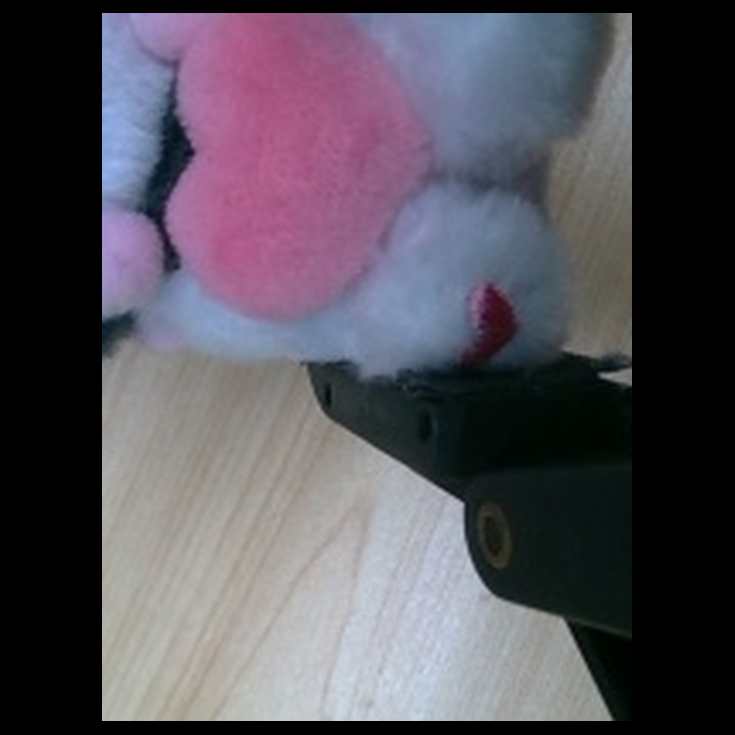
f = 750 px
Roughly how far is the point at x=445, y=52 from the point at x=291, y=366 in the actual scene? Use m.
0.09

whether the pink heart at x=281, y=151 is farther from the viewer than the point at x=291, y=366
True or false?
false

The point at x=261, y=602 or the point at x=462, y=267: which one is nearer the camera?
point at x=462, y=267

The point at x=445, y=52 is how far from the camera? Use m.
0.06

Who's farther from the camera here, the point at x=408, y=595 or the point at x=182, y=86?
point at x=408, y=595

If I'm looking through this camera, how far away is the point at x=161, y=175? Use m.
0.06

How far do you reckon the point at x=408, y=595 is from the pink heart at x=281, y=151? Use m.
0.11

